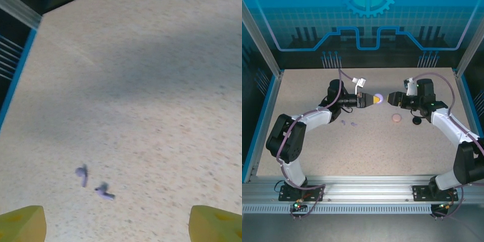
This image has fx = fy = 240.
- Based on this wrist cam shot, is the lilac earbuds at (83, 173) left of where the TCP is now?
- Yes
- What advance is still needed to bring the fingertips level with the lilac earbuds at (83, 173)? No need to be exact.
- 10 in or so.
